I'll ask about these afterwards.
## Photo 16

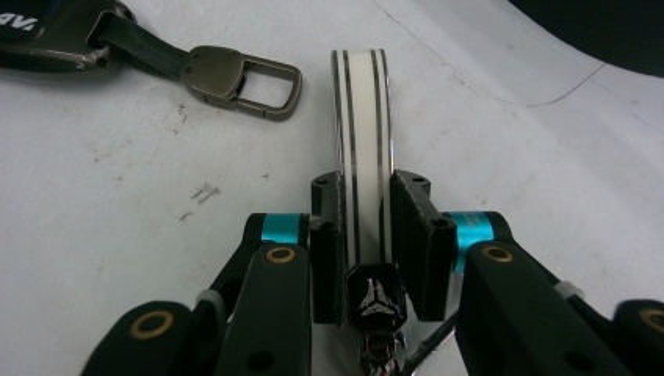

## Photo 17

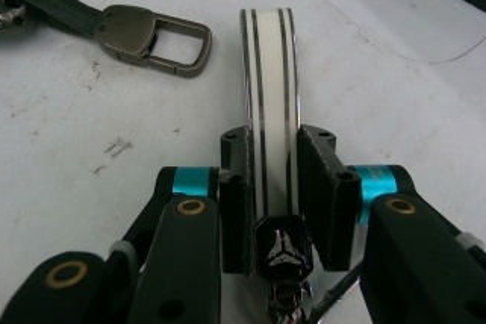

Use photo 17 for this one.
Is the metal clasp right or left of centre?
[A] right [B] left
B
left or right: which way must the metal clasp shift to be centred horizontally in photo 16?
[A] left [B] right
B
